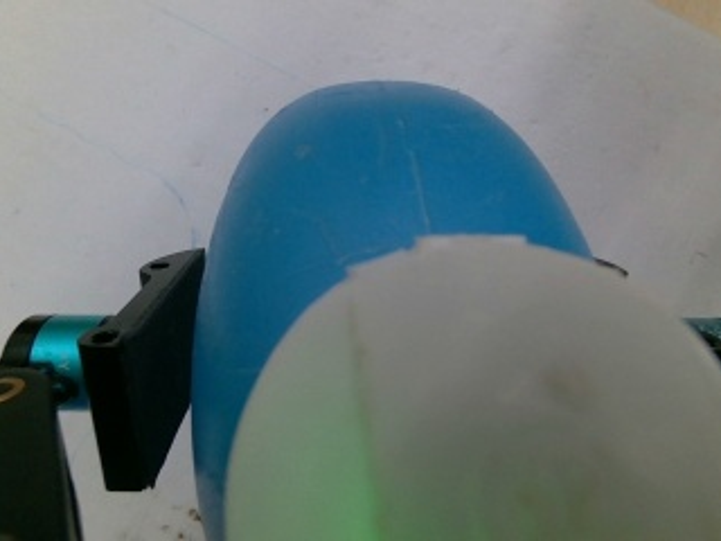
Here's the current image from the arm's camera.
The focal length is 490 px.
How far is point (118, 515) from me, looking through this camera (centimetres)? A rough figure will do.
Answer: 20
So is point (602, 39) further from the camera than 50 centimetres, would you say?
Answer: nope
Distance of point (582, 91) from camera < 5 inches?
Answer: nope
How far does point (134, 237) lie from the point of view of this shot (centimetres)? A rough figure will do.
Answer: 22
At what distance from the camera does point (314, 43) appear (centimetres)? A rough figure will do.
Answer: 23
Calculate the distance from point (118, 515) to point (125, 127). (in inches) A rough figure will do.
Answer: 7
